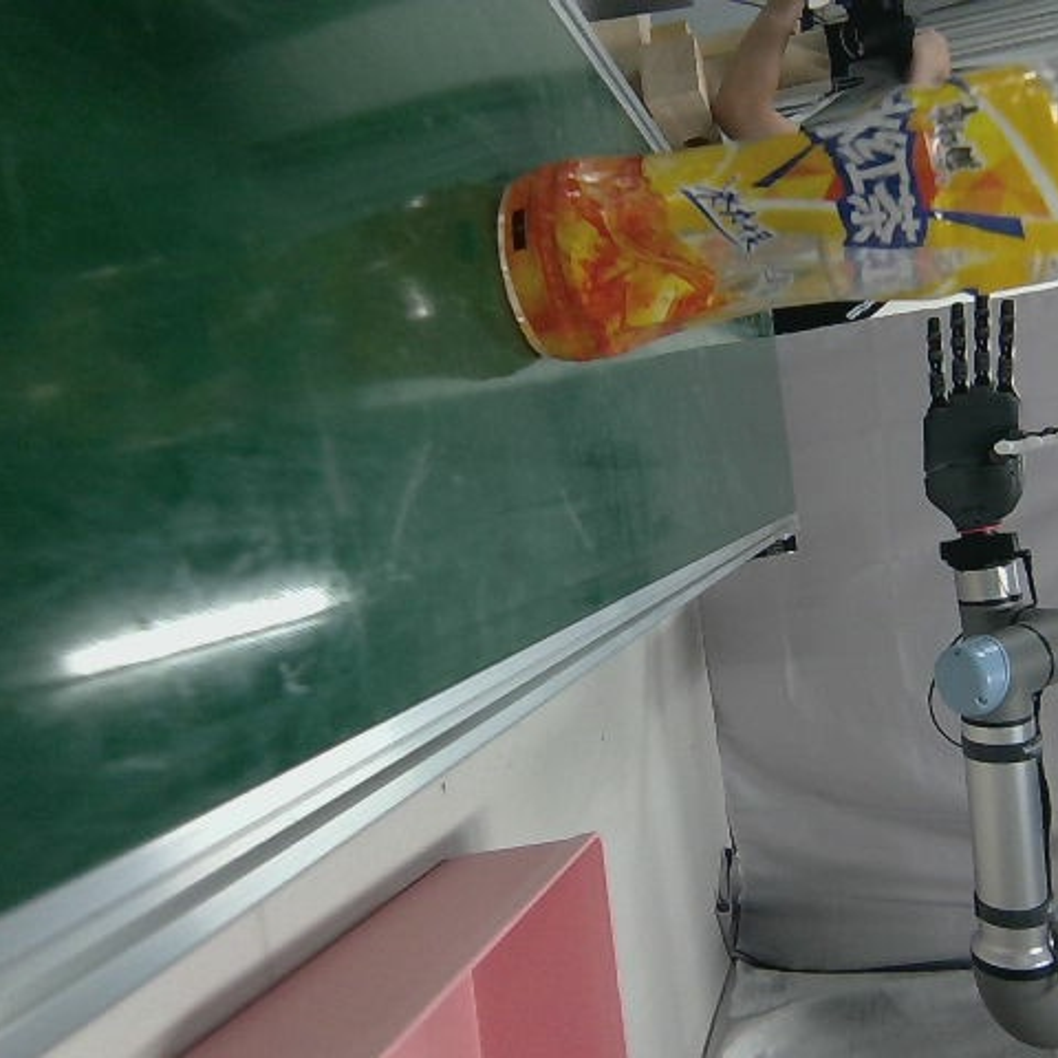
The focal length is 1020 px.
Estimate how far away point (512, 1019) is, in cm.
67.5
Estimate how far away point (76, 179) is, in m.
0.146
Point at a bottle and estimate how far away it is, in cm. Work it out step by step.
Location: (829, 223)
Opposite edges: (854, 122), (886, 300)
Span in the image = sqrt((886 - 854)^2 + (300 - 122)^2) = 181 px
True span: about 5.7 cm
Distance = focal length * true span / span in the image = 1020 * 5.7 / 181 = 32.1 cm
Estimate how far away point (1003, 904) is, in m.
1.074
